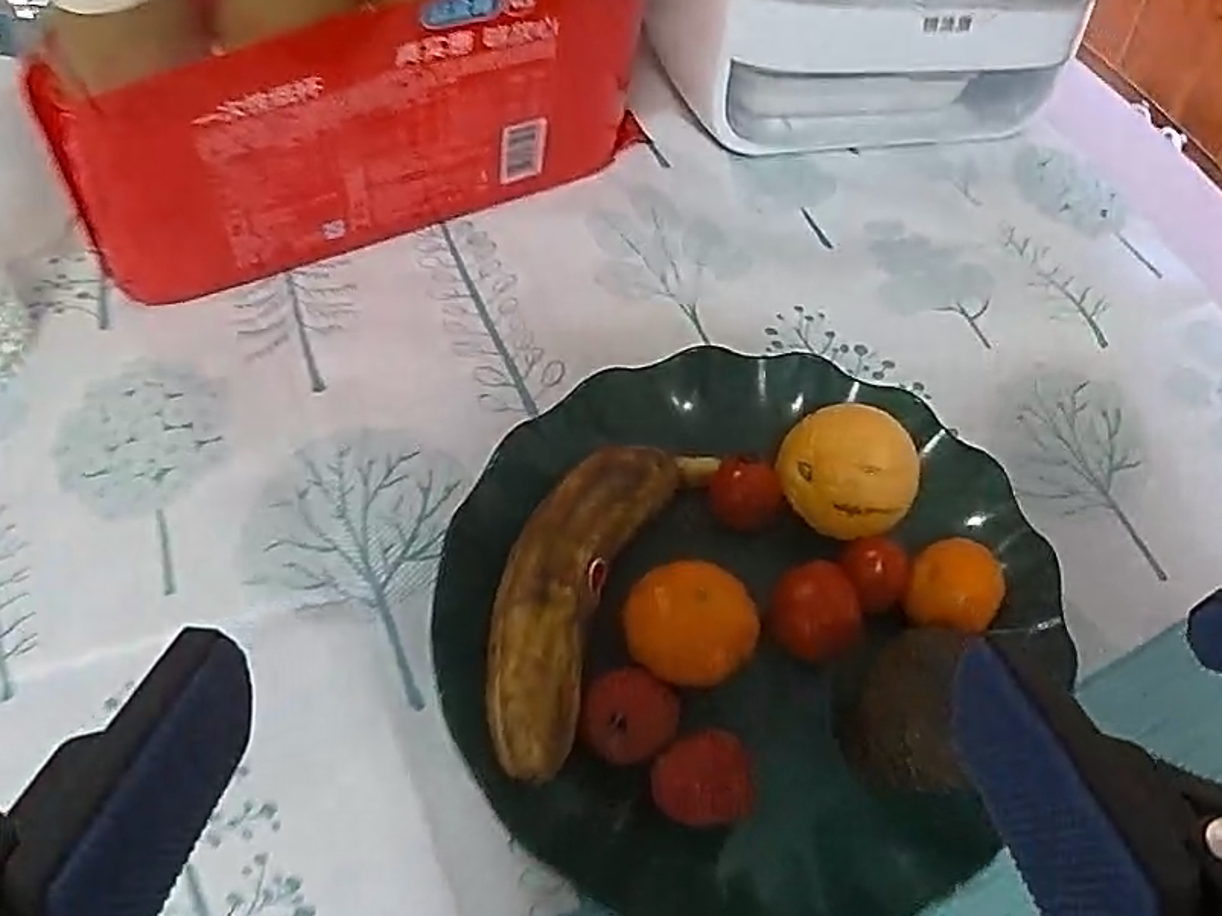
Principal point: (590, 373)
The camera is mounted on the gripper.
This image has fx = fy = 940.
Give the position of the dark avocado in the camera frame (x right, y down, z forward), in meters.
(0.101, 0.103, 0.272)
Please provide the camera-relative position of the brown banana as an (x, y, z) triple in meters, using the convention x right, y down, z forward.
(-0.013, 0.068, 0.310)
